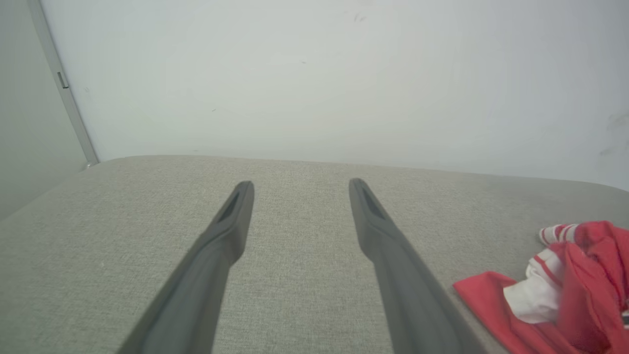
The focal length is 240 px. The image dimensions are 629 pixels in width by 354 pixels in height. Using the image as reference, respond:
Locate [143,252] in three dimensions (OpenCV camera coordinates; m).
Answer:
(-0.172, 0.085, 0.237)

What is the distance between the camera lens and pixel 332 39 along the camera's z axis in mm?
506

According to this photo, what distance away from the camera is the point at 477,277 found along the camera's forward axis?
211mm

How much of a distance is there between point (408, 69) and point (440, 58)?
0.072 meters

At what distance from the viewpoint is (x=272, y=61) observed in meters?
0.525

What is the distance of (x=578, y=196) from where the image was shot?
1.336 ft

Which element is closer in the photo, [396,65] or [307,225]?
[307,225]

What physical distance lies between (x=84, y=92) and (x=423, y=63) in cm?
79.4

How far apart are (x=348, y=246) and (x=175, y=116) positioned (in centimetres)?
53.7

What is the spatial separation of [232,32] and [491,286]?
0.585 meters

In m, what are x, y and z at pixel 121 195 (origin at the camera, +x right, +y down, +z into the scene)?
(-0.263, 0.037, 0.321)

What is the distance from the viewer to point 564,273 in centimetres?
16.2

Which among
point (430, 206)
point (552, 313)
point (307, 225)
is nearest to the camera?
point (552, 313)

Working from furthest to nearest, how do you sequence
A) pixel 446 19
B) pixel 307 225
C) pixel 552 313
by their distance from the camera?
1. pixel 446 19
2. pixel 307 225
3. pixel 552 313

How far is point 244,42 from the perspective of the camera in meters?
0.507

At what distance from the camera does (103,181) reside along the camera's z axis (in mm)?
355

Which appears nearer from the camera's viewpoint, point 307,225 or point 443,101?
point 307,225

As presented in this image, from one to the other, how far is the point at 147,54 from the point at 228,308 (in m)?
0.569

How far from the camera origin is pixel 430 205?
0.340 meters

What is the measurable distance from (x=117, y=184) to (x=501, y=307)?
0.483 meters

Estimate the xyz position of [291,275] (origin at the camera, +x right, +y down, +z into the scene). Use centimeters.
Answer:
(-2.2, 10.1, 22.6)

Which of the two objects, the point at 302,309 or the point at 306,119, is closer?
the point at 302,309

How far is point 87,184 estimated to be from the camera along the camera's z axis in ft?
1.143
